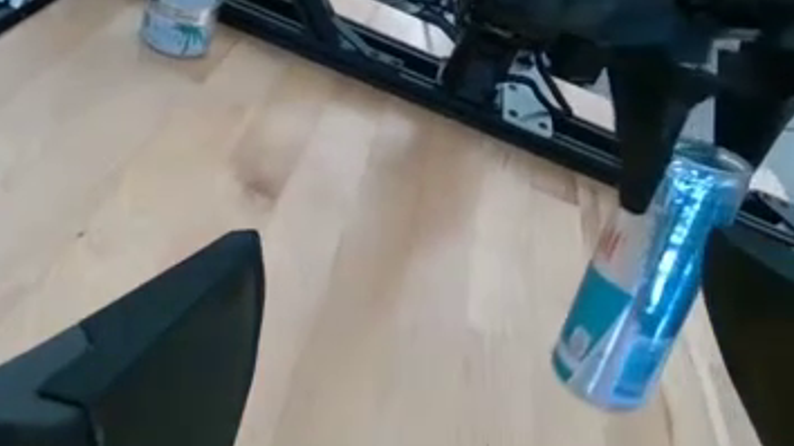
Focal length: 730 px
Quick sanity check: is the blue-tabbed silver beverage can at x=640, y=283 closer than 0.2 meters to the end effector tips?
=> Nope.
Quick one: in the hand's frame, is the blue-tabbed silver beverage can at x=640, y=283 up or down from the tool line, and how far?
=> Down by 0.126 meters.
